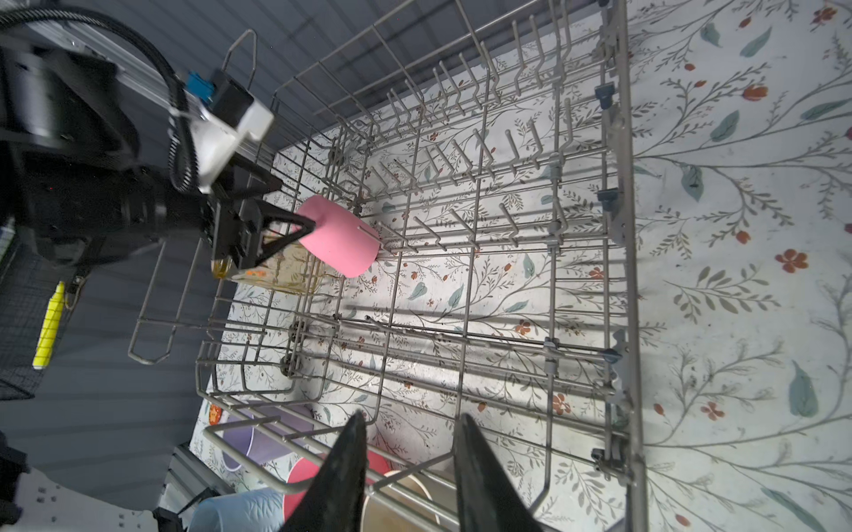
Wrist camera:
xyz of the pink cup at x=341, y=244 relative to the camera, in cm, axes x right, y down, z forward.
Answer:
(-8.9, -1.7, 38.9)
